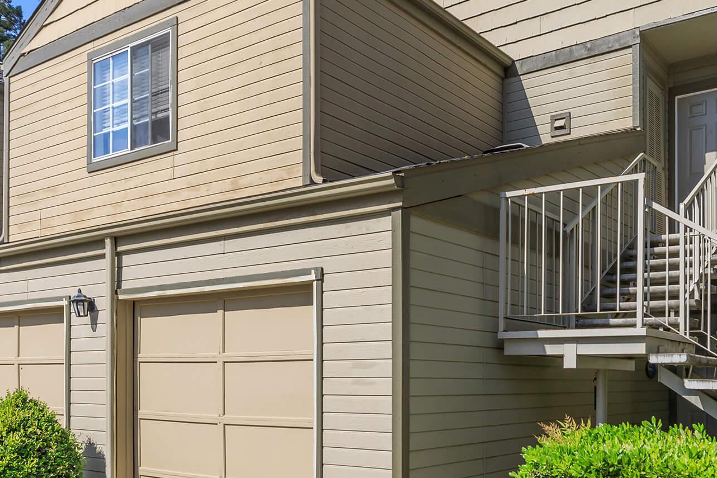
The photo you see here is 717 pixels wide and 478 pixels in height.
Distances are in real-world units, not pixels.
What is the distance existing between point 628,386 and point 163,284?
547 cm

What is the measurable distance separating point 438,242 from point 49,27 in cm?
666

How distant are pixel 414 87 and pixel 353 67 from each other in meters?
1.17

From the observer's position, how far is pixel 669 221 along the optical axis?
955cm

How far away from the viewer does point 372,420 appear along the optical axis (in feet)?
18.9

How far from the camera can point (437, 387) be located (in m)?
6.02

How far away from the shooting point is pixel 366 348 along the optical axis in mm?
5868

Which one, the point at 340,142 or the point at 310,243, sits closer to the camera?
the point at 310,243

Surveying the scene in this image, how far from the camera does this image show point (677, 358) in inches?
231

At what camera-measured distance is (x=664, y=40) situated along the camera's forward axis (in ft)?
32.5

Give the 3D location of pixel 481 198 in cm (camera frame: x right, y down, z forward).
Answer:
(105, -34, 671)

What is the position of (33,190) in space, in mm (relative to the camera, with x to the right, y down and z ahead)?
(-4214, -624, 10009)

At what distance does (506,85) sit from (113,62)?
5.10 m

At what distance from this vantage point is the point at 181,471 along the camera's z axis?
7.31 meters

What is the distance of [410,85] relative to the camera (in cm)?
866

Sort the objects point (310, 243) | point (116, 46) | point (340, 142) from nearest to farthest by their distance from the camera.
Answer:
point (310, 243) < point (340, 142) < point (116, 46)

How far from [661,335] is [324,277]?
271 centimetres

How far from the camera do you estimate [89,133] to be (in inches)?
368

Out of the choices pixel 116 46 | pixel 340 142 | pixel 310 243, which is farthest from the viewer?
pixel 116 46

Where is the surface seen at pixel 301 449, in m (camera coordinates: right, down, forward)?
(-0.48, 1.76, 6.41)

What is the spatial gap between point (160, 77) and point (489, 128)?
426 cm

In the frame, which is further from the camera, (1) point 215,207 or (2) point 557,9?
(2) point 557,9

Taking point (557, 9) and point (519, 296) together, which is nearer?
point (519, 296)
